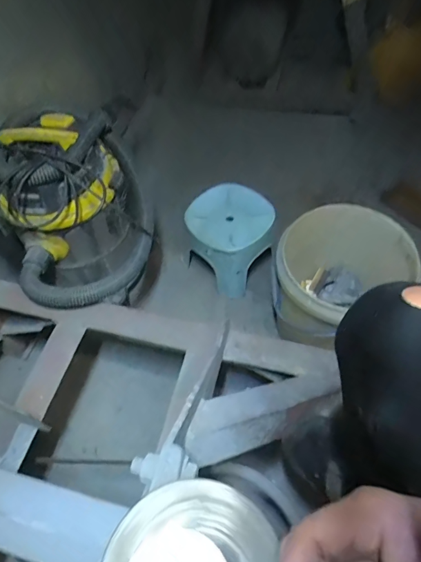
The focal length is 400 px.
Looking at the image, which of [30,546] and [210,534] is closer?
[210,534]

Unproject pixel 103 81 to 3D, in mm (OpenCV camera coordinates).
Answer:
(-296, -552, 1105)

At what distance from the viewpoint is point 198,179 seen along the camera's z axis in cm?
179.2

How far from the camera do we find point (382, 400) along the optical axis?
0.313 metres

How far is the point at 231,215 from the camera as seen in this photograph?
100.6cm

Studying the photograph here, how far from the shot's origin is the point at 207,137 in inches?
63.25

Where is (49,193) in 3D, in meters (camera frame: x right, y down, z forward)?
(-0.323, -0.175, 0.801)

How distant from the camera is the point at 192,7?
4.125 feet

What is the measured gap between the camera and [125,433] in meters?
0.927

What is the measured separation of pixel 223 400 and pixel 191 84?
122.8 cm

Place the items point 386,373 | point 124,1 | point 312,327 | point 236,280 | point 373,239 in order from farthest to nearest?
point 124,1 → point 236,280 → point 373,239 → point 312,327 → point 386,373

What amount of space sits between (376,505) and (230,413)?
0.385m

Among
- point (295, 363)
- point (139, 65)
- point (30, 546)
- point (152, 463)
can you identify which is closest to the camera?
point (152, 463)

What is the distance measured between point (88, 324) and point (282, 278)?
0.389m

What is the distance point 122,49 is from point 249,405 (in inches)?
55.05

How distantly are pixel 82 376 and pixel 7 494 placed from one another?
46.1 cm

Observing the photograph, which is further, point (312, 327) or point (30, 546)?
point (312, 327)

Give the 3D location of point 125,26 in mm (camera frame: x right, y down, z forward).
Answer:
(-297, -885, 1393)

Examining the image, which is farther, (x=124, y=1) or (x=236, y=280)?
(x=124, y=1)

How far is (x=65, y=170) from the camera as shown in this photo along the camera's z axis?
0.765 m

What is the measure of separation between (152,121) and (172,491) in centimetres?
153.3

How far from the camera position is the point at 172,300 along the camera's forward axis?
108.0 centimetres

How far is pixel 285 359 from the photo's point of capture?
0.725 meters
